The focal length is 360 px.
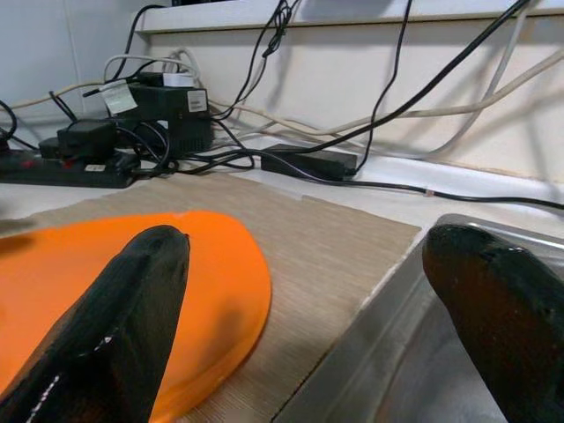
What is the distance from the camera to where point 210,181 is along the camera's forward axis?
475mm

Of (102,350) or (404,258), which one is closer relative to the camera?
(102,350)

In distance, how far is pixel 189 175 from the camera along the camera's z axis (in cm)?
49.3

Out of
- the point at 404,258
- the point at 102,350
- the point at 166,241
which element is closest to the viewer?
the point at 102,350

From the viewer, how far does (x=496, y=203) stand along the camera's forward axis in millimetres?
415

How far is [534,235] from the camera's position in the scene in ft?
1.099

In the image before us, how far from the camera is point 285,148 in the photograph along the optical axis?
0.525 meters

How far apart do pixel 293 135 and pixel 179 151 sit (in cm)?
19.3

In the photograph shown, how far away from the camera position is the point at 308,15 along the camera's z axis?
0.470 meters

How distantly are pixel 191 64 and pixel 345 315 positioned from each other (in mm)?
599

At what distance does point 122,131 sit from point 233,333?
402 millimetres

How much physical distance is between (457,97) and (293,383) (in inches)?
15.20

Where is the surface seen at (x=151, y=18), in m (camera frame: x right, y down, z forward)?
(-0.256, -0.371, 0.685)

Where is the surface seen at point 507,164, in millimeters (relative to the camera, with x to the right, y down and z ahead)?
(267, -51, 412)

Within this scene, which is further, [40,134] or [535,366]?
[40,134]

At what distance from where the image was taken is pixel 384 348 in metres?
0.204

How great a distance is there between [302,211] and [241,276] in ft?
0.493

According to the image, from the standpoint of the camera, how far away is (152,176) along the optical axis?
0.488 m

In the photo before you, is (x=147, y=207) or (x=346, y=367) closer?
(x=346, y=367)

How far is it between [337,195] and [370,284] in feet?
0.628

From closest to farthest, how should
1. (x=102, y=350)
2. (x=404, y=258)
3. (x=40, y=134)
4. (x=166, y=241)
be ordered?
(x=102, y=350) < (x=166, y=241) < (x=404, y=258) < (x=40, y=134)

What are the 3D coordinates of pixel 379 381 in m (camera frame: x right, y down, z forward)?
(0.052, 0.091, 0.184)

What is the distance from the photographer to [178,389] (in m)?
0.165
